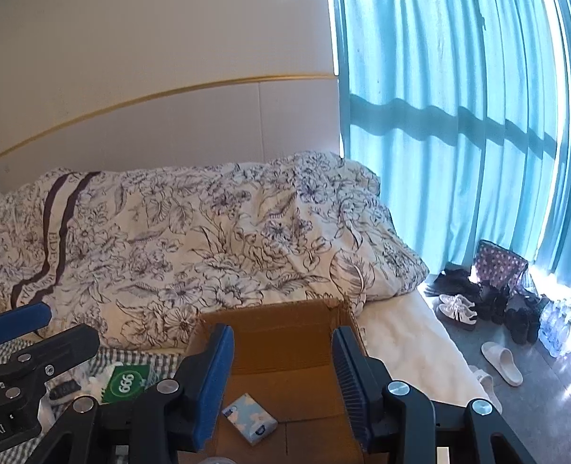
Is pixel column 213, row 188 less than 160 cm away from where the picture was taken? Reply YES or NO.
YES
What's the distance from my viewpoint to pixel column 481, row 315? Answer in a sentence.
It's roughly 128.5 cm from the lens.
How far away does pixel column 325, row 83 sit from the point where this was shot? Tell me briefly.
Estimated at 112.0 cm.
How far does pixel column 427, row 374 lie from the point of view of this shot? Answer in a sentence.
It's about 41.6 cm away.
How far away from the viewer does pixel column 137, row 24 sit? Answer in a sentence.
It's 96.8 cm away.
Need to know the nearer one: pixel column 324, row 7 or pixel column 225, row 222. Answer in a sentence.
That's pixel column 225, row 222.
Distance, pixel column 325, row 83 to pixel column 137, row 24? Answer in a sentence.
My estimate is 92.2 cm.
